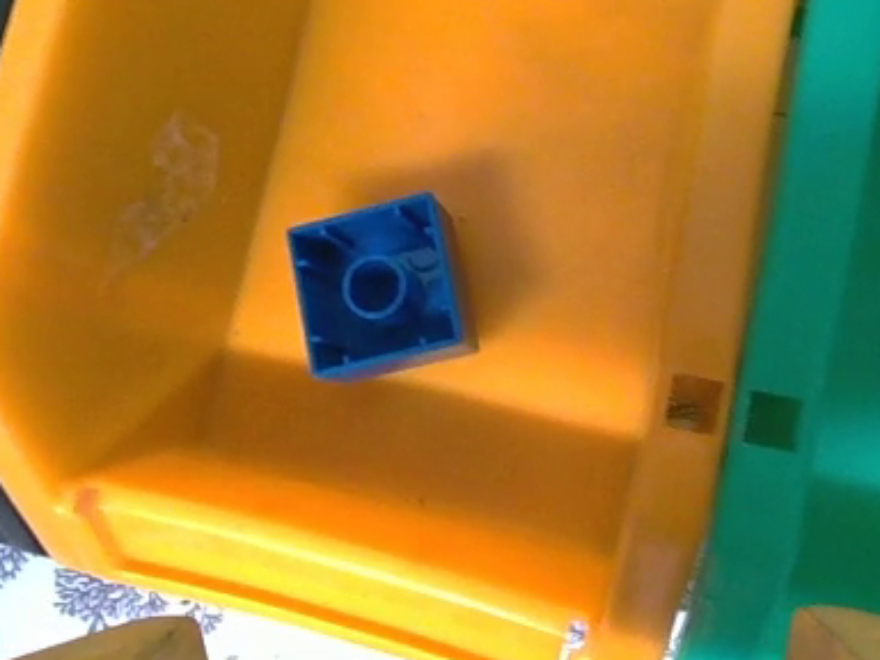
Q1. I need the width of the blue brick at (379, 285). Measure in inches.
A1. 1.3

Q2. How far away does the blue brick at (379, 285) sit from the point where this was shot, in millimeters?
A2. 183

